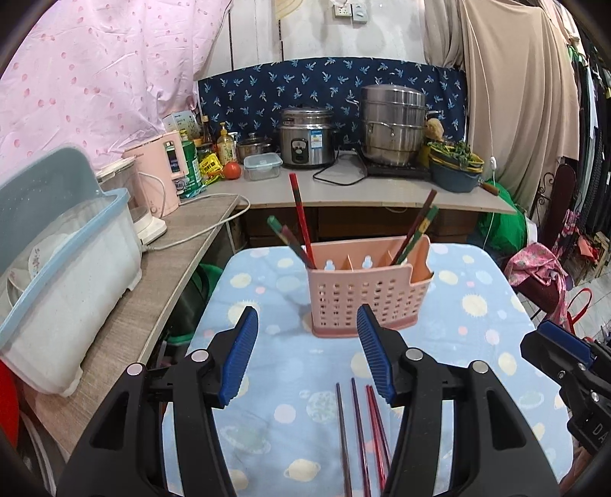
[request] Compute the depth of point <306, 369> in camera coordinates. I need it in m.
[reply] About 0.321 m from the camera.
[request] From this vantage point, how far off is point <497, 288> in m?
[reply] 0.397 m or so.
[request] what depth is point <282, 195> at
I need it in m.
[reply] About 0.755 m.
[request] Quick one: point <401, 265> or point <410, 377>, which is farther out from the camera?
[reply] Point <401, 265> is the more distant one.
